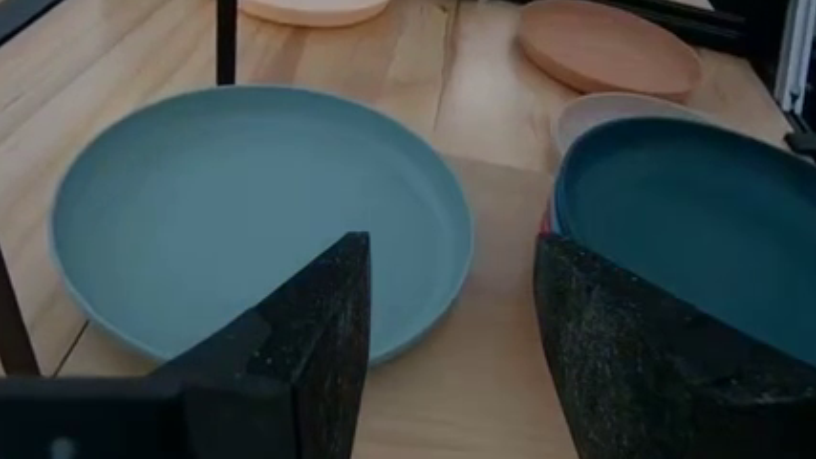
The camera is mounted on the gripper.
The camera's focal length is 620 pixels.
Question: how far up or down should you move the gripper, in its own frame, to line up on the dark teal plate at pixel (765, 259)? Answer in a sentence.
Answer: The TCP, moving up or down in the gripper's own frame to center on the dark teal plate at pixel (765, 259), needs to go 9.6 centimetres down.

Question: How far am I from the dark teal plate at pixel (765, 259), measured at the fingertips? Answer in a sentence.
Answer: Right now, the dark teal plate at pixel (765, 259) is 26.0 centimetres from the gripper tips.

